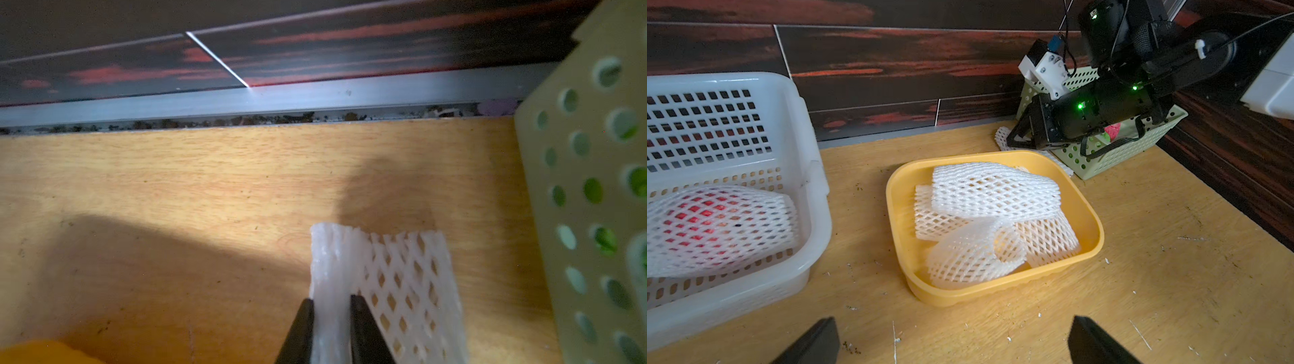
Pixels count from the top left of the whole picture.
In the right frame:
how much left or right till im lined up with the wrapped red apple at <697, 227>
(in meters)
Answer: 0.207 meters to the left
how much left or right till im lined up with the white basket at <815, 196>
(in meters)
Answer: 0.110 meters to the left
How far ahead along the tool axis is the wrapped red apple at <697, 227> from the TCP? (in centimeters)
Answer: roughly 10.7 centimeters
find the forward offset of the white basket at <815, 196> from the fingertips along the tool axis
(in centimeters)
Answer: roughly 11.8 centimeters
